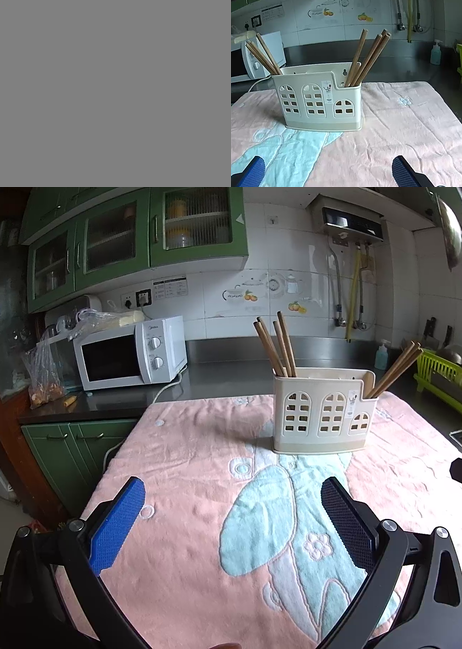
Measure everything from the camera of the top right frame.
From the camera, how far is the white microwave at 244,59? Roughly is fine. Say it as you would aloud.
seventy-four centimetres
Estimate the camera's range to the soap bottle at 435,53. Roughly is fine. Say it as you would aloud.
eighty-eight centimetres
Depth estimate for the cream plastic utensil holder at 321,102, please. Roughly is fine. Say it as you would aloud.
thirty-three centimetres
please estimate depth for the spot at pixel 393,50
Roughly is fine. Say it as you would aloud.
one hundred six centimetres
